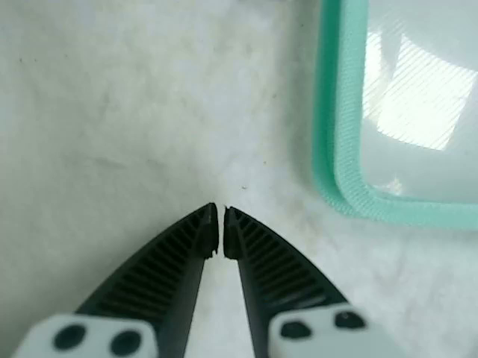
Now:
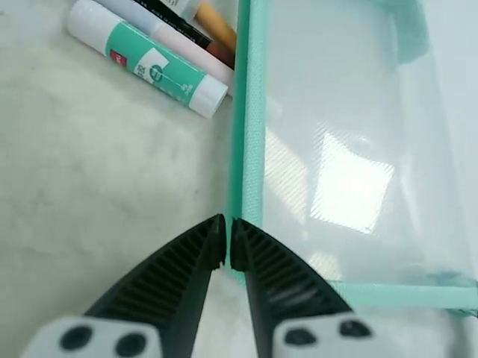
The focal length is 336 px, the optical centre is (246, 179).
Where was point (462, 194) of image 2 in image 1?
out of view
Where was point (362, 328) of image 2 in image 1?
on the gripper
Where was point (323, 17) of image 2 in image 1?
out of view
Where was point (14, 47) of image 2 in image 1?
out of view
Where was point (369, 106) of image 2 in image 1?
out of view
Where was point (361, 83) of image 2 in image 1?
out of view
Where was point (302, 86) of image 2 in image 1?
out of view
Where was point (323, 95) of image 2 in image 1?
out of view
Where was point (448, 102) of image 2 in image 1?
out of view
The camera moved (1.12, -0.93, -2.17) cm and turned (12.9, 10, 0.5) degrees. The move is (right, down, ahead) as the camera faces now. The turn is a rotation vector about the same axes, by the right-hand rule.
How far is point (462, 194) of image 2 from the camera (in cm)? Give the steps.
Same point in image 1: out of view, so can't triangulate
Depth ≈ 21.1 cm
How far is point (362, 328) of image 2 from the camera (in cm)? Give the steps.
Same point in image 1: it moves with the camera, so can't triangulate
Depth ≈ 7.8 cm
